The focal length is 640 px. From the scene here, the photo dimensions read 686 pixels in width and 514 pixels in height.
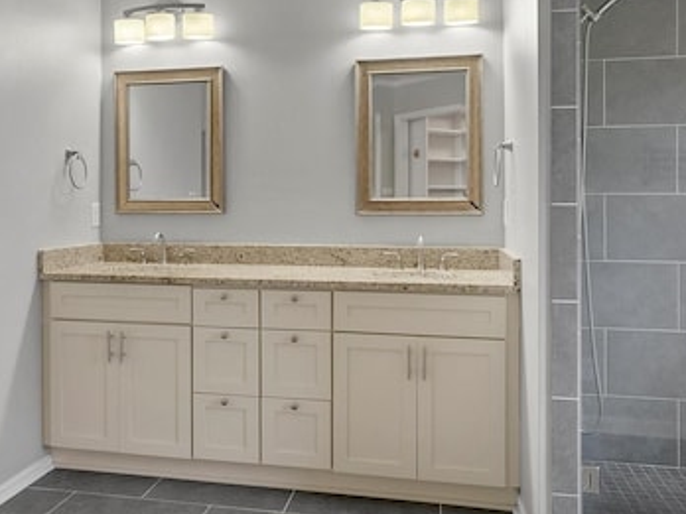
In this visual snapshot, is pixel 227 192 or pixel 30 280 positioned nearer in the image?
pixel 30 280

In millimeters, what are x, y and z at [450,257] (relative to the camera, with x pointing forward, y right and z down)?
(3124, 511, -9)

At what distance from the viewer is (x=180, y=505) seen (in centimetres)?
271

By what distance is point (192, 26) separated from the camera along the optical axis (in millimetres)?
3203

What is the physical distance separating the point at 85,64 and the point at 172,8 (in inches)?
21.5

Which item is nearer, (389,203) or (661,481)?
(661,481)

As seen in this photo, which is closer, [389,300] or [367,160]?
[389,300]

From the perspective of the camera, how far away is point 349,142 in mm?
3214

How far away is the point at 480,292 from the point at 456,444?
63 centimetres

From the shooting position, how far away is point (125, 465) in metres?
2.98

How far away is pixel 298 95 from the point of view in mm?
3229

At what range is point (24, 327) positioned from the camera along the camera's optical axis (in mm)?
2792

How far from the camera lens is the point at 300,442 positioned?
9.23ft

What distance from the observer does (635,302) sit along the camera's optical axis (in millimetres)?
2841

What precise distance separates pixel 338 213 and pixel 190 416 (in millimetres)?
1202

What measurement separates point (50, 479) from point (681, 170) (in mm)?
3017

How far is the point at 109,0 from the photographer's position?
334 cm

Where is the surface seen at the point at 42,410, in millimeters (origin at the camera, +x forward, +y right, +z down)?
(2950, -1407, 711)

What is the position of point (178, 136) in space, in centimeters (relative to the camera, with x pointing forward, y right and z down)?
(332, -89, -65)

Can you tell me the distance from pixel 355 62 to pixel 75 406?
213 centimetres

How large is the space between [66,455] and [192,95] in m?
1.89
